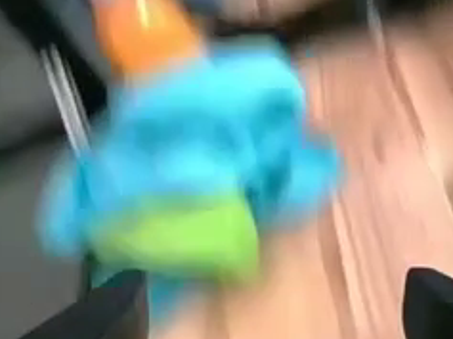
Which way does the turquoise towel at (203,136) have to go in the picture to reach the lime green microfiber towel at (186,236)? Up or down?
Down
In this gripper camera view, is the lime green microfiber towel at (186,236) too wide to fit between fingers that open to 30mm? Write 1 for yes and 0 for no.
1
